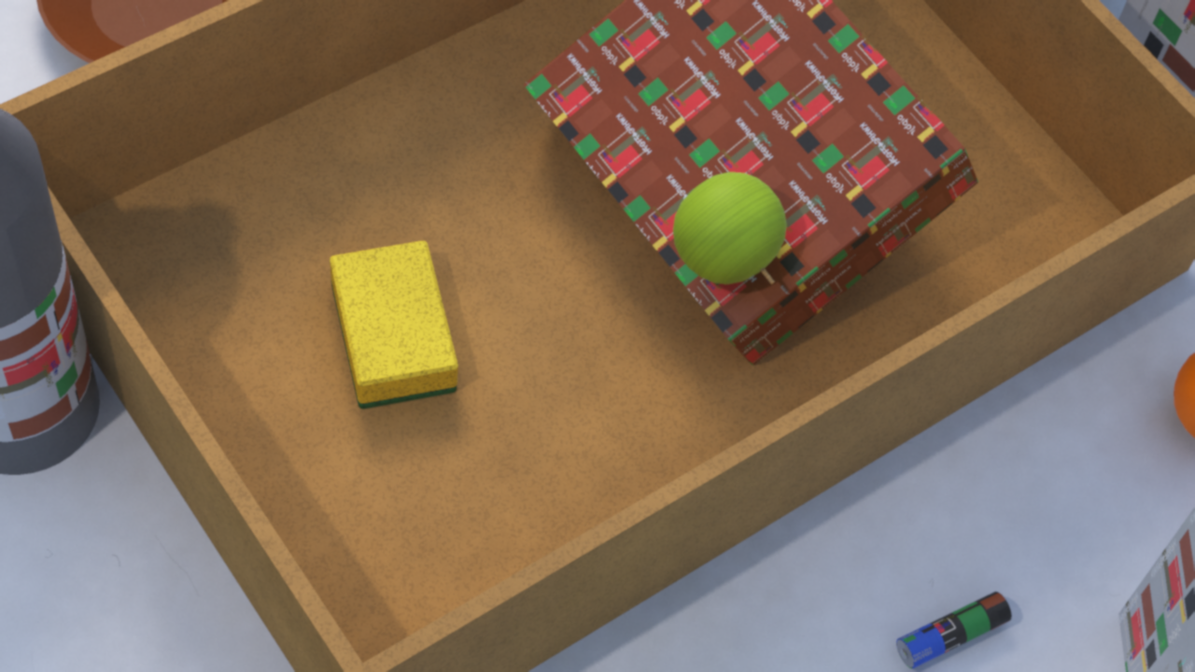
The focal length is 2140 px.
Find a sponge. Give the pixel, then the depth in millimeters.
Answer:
[393,325], 1233 millimeters

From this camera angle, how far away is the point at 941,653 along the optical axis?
1.180m

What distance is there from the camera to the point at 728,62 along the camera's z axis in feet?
4.149

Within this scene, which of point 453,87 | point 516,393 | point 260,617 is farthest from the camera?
point 453,87

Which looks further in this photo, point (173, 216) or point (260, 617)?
point (173, 216)

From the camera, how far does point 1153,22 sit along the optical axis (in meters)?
1.386

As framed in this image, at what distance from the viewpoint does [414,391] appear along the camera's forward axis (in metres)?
1.234

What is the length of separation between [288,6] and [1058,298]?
477 millimetres

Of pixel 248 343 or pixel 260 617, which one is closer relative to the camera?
pixel 260 617

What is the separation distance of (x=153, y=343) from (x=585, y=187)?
0.924 ft

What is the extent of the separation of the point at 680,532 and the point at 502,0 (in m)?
0.420

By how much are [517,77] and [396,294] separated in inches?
7.89

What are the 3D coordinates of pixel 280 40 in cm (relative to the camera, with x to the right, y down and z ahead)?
(-18.9, -17.6, 127.7)

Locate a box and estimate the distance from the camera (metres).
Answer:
(766,122), 1.247 metres

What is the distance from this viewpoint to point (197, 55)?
4.071 feet

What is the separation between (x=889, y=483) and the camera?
124.3 cm

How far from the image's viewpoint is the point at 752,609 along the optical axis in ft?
3.923

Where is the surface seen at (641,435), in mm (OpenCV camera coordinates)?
(26, 58, 1243)

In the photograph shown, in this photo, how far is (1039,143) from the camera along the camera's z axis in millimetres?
1375
